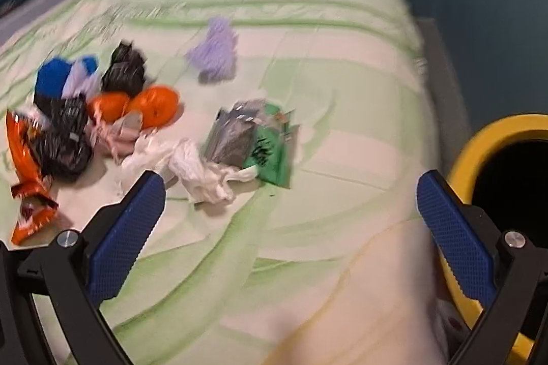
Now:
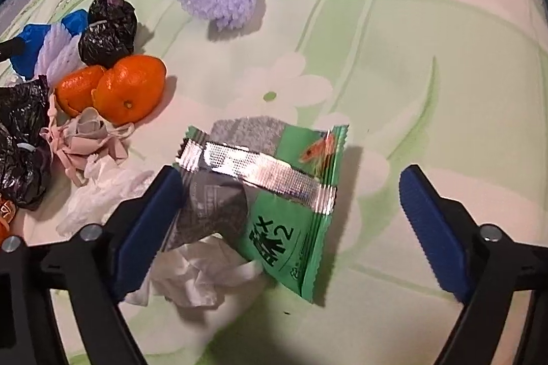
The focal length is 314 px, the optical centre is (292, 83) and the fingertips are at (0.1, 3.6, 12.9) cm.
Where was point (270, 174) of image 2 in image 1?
[264, 120]
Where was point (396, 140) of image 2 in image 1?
[316, 120]
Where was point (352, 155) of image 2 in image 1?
[295, 128]
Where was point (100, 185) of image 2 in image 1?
[149, 150]
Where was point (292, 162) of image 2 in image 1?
[271, 118]
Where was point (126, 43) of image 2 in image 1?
[140, 82]
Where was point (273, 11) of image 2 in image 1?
[242, 68]
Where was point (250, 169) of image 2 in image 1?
[254, 116]
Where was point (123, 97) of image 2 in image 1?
[155, 109]
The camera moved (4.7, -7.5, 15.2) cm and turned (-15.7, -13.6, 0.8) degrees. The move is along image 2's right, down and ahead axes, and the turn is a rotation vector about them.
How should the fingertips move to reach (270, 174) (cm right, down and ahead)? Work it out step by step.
Same point in image 1: (264, 120)
Lens distortion: small
Without the rotation = (264, 120) rotated by (15.7, 13.6, -0.8) degrees = (339, 33)
Parallax in y = 33 - 174 = -141 px
Pixels from centre = 33 - 83 = -50 px
Depth = (focal length * move down - pixels from centre * move ahead) / parallax = (314 * (-7.5) - (-50) * 15.2) / (-141) = (-2355 - (-760)) / (-141) = -1595 / (-141) = 11.3 cm
Right of the camera = (x - centre x) * depth / focal length = (270 - 292) * 11.3 / 314 = -0.8 cm
Down from the camera = (y - centre y) * depth / focal length = (174 - 83) * 11.3 / 314 = 3.3 cm
From the fingertips = (right, down, depth) - fingertips = (-0.8, 3.3, 11.3) - (0.1, 3.6, 12.9) = (-0.9, -0.3, -1.6) cm
Would the fingertips close on that exact spot? yes
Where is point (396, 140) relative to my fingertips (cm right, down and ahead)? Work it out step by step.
Same point in image 1: (316, 120)
Lens distortion: small
Without the rotation = (316, 120) rotated by (15.7, 13.6, -0.8) degrees = (395, 32)
Parallax in y = 32 - 140 = -108 px
Pixels from centre = 32 - 83 = -51 px
Depth = (focal length * move down - pixels from centre * move ahead) / parallax = (314 * (-7.5) - (-51) * 15.2) / (-108) = (-2355 - (-775.2)) / (-108) = -1579.8 / (-108) = 14.6 cm
Right of the camera: about 5.1 cm
Down from the camera: about 2.8 cm
From the fingertips = (right, down, depth) - fingertips = (5.1, 2.8, 14.6) - (0.1, 3.6, 12.9) = (5.0, -0.8, 1.7) cm
Would the fingertips close on that exact spot? no
